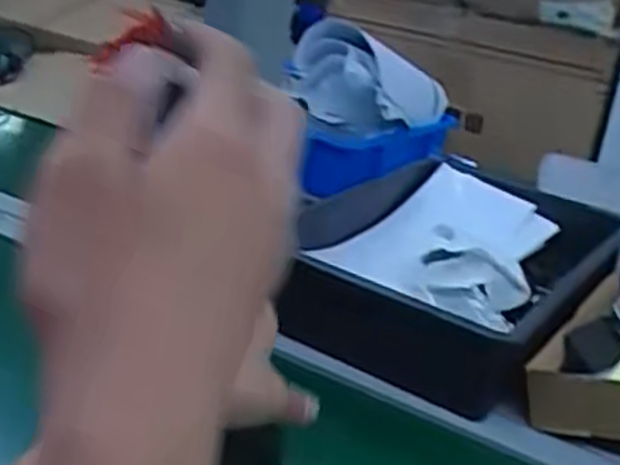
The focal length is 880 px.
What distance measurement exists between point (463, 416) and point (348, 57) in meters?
0.54

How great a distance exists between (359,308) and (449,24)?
0.72 metres

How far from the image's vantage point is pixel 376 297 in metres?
0.74

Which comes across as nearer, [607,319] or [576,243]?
[607,319]

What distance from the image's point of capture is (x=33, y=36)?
60.94 inches

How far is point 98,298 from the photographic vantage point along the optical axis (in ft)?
0.80

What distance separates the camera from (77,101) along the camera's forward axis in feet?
4.92

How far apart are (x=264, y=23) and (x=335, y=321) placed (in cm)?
45.8

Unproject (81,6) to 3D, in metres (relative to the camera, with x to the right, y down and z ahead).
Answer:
(-0.386, -0.383, 1.493)

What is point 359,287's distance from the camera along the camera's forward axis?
0.74 metres

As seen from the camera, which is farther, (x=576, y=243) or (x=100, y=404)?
(x=576, y=243)

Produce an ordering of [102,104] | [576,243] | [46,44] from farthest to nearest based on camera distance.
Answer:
1. [46,44]
2. [576,243]
3. [102,104]

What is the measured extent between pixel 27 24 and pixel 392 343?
107.1 centimetres

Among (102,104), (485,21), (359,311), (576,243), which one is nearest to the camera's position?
(102,104)

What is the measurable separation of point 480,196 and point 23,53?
900 millimetres

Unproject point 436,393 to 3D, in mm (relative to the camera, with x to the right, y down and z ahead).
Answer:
(110, 141, 768)

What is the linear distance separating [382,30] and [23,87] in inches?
26.10

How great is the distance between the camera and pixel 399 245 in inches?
36.66

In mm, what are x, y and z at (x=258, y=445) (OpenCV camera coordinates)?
(-35, 146, 601)

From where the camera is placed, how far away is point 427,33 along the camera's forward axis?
4.416ft

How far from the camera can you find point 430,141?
4.168 ft

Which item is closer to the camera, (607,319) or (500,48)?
(607,319)

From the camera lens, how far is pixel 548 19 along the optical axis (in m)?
1.25
